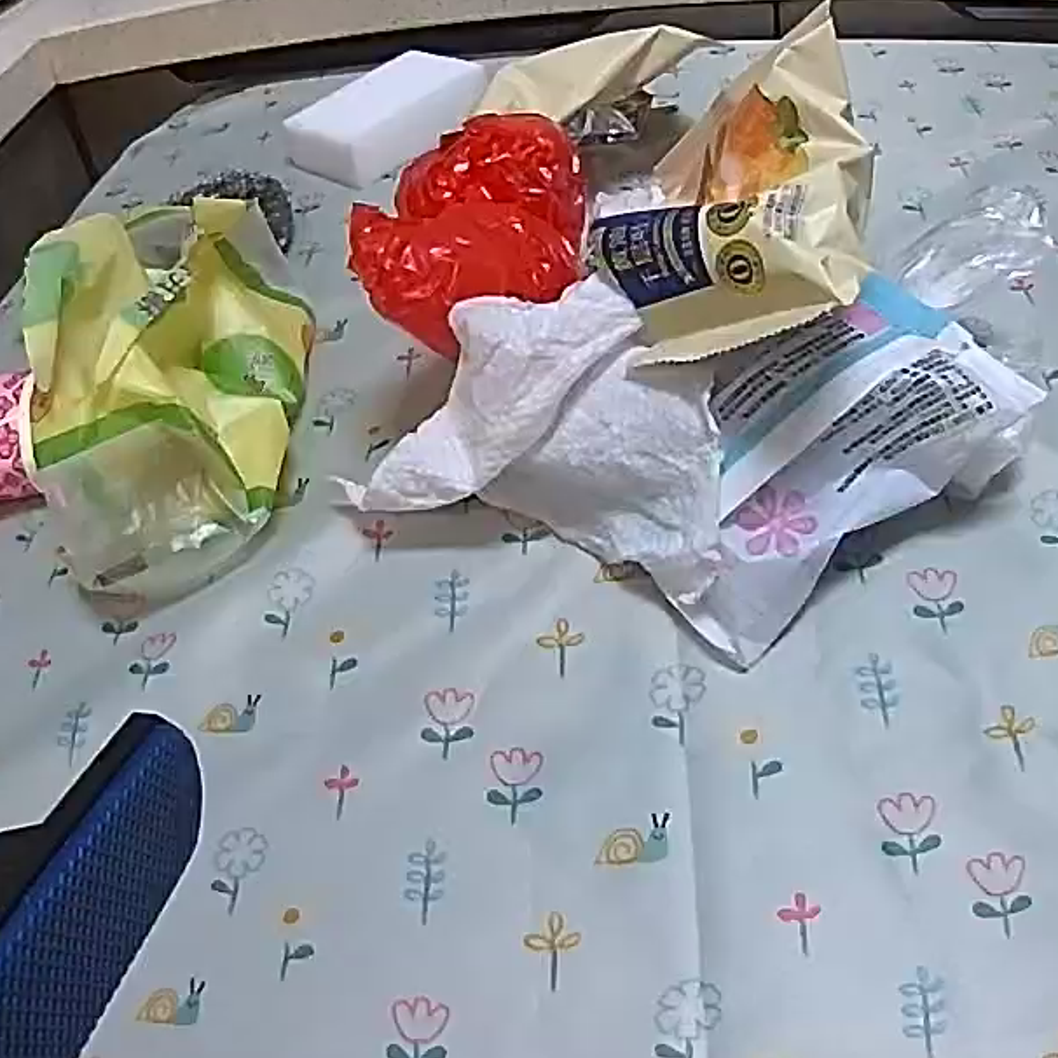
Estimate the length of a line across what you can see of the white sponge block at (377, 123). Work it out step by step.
Physical size ≈ 11.4 cm
Endpoints: (301, 167), (480, 64)
Apparent size = sqrt((480 - 301)^2 + (167 - 64)^2) = 207 px
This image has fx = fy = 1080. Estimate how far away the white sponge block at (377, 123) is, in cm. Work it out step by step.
Distance from the camera = focal length * physical size / apparent size = 1080 * 11.4 / 207 = 59.5 cm
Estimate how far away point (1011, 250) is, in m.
0.342
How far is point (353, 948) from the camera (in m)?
0.253
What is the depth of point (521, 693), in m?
0.310
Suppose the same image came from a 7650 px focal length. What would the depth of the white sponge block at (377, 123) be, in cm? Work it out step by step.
Distance from the camera = focal length * physical size / apparent size = 7650 * 11.4 / 207 = 421.3 cm
